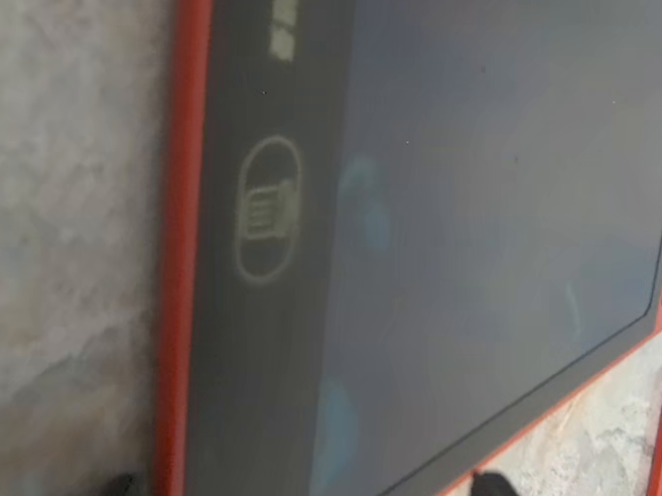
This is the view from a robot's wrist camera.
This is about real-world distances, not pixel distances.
Any idea how far the spot at [651, 277] is from the spot at [608, 351]?

3.6 centimetres.

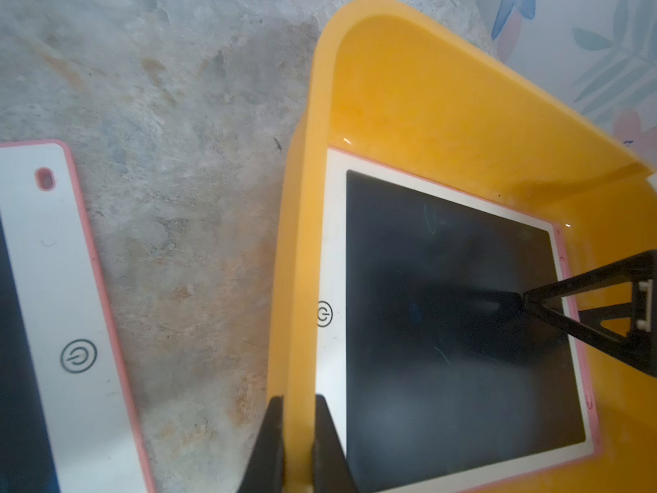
Any idea how far the spot at [552, 139] is from the spot at [593, 432]?

20.4 centimetres.

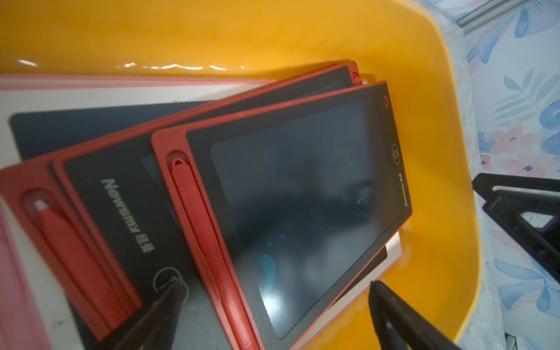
Any idea how far the spot at [80, 170] is from the spot at [292, 312]?

13.3 centimetres.

